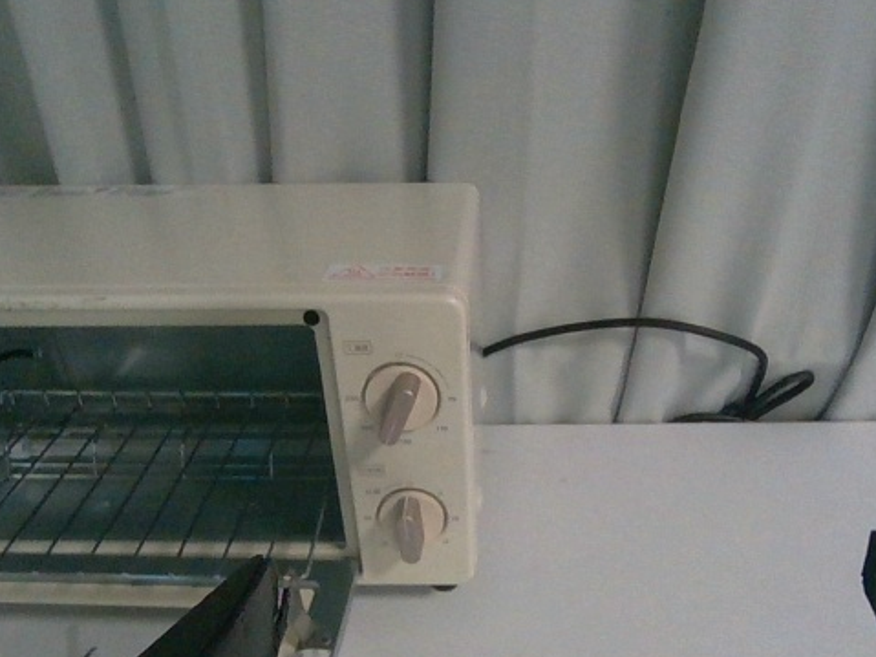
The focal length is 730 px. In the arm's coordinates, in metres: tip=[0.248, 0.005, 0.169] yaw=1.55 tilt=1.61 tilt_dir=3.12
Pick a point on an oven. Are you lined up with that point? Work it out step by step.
Oven: at (392, 315)
Where the gripper would land if it went straight down: below the picture
Gap right in the picture ≈ -0.051 m
Gap up in the picture ≈ 0.228 m
Picture right, in the arm's axes = (cos(yaw), sin(yaw)) = (cos(1.55), sin(1.55)) = (0.021, 1.000)
Picture up, in the arm's axes = (-sin(yaw), cos(yaw)) = (-1.000, 0.021)
Move = gap right · picture right + gap up · picture up = -0.051 · (0.021, 1.000) + 0.228 · (-1.000, 0.021) = (-0.229, -0.046) m
New position = tip + move = (0.248, 0.005) + (-0.229, -0.046) = (0.019, -0.041) m
Distance to move = √((-0.229)² + (-0.046)²) = 0.234 m
Lined up (within 0.02 m)? 0.234 ≥ 0.02, so no
